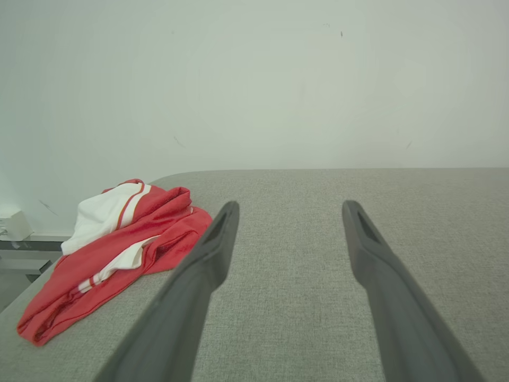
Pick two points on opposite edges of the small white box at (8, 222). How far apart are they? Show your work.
Real size ≈ 10.9 cm
Edge pixels: (1, 209), (19, 241)
Size in pixels = √((19 − 1)² + (241 − 209)²) = 37 px
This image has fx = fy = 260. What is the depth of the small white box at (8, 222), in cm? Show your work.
Depth = focal length × real size ÷ size in pixels = 260 × 10.9 ÷ 37 = 76.6 cm
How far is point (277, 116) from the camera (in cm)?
61.1
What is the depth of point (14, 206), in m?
0.745
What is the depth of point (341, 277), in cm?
24.7
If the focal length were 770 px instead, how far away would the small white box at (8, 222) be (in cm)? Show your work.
Depth = focal length × real size ÷ size in pixels = 770 × 10.9 ÷ 37 = 226.8 cm
